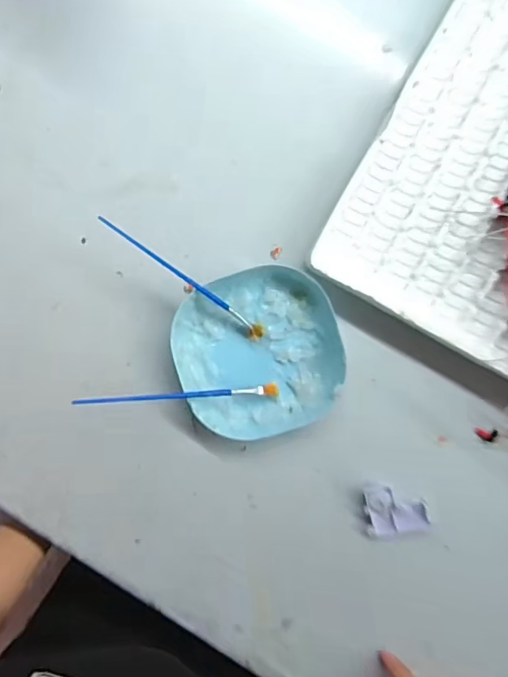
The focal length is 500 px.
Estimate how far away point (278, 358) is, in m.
0.404
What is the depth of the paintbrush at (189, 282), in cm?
39.9
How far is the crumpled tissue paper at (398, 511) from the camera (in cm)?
41.8
